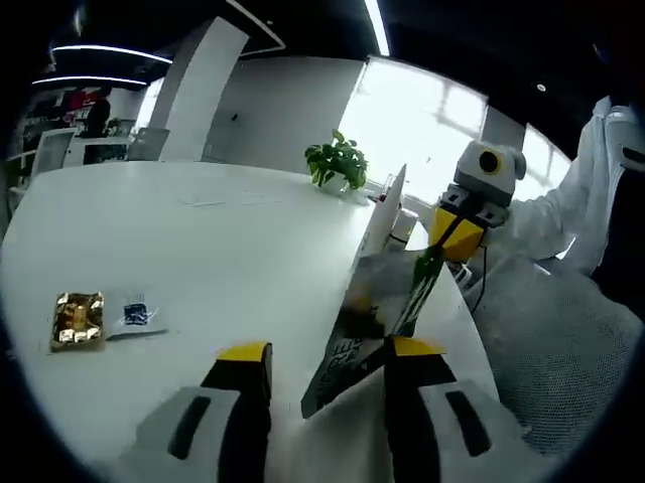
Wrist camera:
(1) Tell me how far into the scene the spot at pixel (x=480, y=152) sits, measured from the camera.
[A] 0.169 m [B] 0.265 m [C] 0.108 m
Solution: A
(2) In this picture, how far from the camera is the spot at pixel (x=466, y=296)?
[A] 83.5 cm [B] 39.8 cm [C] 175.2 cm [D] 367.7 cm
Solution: B
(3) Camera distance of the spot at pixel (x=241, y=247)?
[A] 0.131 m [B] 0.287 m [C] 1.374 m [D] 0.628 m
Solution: B
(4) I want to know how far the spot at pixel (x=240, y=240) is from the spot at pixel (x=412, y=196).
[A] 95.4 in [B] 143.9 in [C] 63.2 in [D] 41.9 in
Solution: A
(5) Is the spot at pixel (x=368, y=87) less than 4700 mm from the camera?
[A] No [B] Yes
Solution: B
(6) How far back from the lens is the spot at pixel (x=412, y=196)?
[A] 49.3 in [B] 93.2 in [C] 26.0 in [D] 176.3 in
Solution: B
